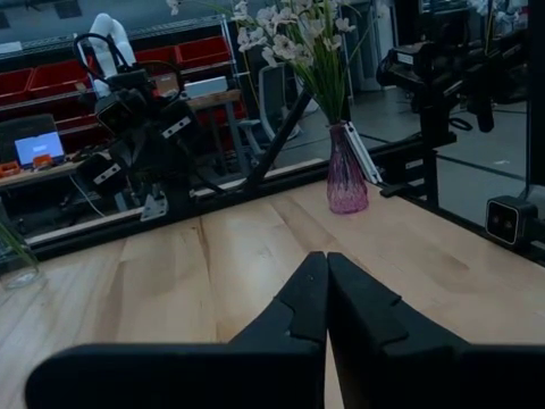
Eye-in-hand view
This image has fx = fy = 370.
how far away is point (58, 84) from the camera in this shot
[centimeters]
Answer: 340.7 centimeters.
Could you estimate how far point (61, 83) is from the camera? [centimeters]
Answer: 336.8 centimeters.
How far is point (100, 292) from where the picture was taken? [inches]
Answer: 21.3 inches.
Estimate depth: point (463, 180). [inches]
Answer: 99.3 inches.
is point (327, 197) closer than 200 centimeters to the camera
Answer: Yes.
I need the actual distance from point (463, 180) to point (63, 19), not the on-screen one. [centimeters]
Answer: 396.7 centimeters.
